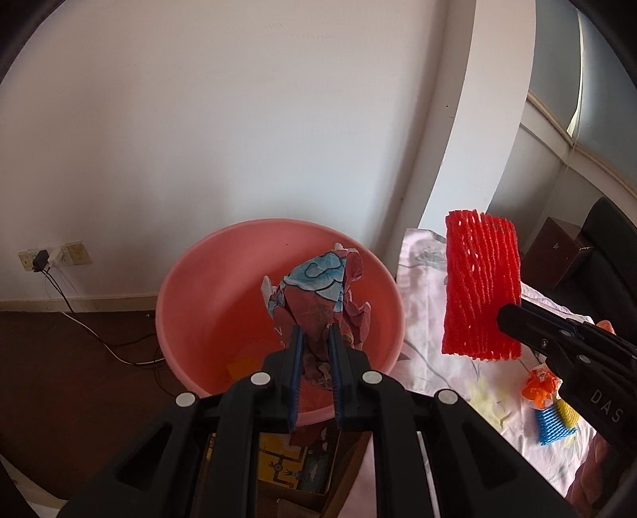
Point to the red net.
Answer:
(480, 287)

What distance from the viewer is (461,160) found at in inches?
19.61

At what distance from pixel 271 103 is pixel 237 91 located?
0.260 feet

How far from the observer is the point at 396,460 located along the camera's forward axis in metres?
0.04

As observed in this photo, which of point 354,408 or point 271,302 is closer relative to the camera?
point 354,408

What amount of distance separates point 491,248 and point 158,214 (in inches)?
26.61

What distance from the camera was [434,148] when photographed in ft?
1.66

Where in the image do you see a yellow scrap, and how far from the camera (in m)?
[243, 365], 0.351 m

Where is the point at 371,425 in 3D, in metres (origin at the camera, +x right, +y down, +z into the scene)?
(0.018, 0.050, 0.067)

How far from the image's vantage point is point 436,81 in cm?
43.0

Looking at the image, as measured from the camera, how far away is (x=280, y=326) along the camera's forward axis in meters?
0.14

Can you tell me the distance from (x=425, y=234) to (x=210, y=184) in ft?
1.58

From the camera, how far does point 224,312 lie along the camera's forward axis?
0.991 ft

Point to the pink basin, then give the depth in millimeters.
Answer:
(191, 287), 235 millimeters

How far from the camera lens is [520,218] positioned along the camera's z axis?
109.0 centimetres

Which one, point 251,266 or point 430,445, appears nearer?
point 430,445

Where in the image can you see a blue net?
[552,424]

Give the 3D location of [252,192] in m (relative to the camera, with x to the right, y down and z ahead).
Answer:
(-0.159, -0.194, 0.573)

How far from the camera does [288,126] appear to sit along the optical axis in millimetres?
480

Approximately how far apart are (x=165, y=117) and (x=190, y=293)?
1.417 feet

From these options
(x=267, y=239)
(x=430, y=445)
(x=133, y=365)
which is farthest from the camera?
(x=133, y=365)
